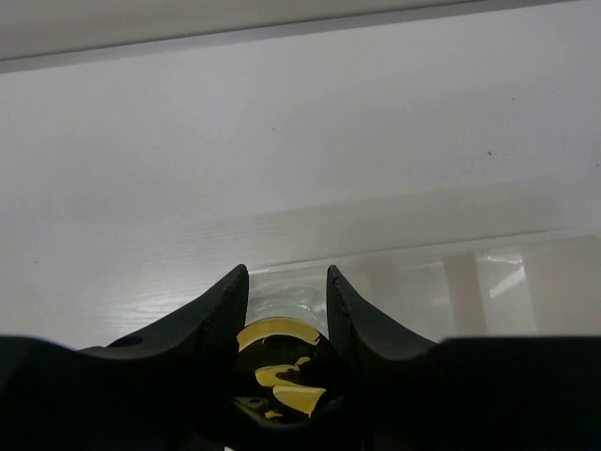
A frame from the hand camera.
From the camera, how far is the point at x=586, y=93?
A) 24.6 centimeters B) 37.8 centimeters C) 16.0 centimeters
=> B
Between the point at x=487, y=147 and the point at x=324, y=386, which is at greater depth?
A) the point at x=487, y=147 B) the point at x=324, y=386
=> A
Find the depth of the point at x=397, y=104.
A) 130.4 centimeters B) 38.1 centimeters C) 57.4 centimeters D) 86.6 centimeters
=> B
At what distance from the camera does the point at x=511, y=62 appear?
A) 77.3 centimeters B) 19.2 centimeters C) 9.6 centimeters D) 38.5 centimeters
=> D
